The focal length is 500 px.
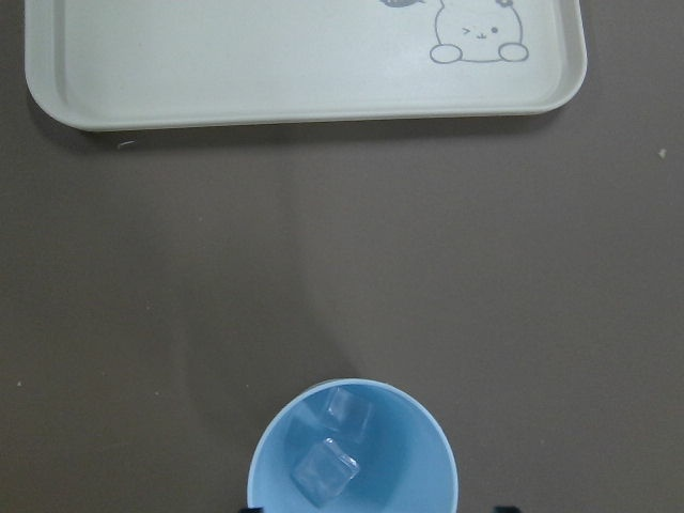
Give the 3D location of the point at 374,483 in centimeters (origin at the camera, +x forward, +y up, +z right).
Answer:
(23.7, -10.7, 1.5)

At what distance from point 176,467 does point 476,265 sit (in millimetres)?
190

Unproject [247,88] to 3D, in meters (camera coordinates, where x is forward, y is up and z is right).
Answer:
(0.275, 0.095, -0.053)

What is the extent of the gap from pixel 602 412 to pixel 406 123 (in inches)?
7.64

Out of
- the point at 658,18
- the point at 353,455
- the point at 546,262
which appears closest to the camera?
the point at 353,455

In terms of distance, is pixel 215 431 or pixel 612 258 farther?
pixel 612 258

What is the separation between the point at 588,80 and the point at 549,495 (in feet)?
0.783

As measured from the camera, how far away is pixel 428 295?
27.3 centimetres

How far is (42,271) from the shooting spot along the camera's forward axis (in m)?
0.255

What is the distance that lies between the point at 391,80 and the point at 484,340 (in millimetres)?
155

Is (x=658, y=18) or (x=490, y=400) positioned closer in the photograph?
(x=490, y=400)

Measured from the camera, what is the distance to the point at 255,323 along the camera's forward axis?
0.860ft

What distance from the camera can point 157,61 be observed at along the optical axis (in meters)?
0.272

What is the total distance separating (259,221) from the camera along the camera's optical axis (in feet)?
0.881

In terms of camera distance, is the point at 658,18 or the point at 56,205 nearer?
the point at 56,205

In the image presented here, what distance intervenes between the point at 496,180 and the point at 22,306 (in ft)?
0.859

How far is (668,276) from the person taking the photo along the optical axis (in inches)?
11.32

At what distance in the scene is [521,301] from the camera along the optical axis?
0.277m

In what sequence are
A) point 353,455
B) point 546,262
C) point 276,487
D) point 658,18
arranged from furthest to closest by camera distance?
point 658,18
point 546,262
point 353,455
point 276,487

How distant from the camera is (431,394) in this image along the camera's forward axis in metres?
0.267

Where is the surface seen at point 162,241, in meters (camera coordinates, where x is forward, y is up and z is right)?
(0.263, 0.010, -0.095)

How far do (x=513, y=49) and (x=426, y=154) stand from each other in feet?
0.276

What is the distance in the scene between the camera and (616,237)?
11.31 inches
